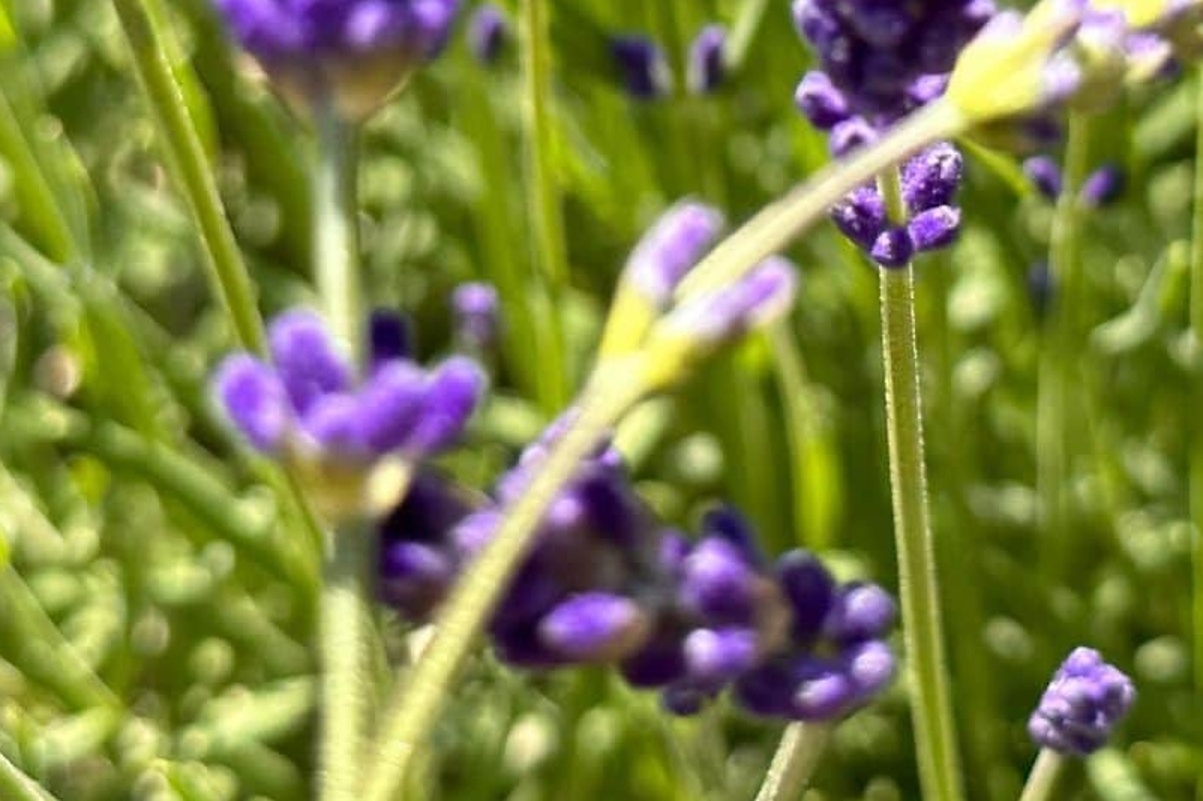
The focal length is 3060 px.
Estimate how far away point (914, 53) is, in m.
0.198
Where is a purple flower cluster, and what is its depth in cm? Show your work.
Position in the image: (653, 596)
Edge pixels: (387, 521), (893, 665)
Apparent size = sqrt((893 - 387)^2 + (665 - 521)^2) = 526 px
Physical size ≈ 3.0 cm
Depth = focal length * physical size / apparent size = 3060 * 3.0 / 526 = 17.5 cm
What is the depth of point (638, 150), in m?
0.391
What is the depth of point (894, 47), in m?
0.197
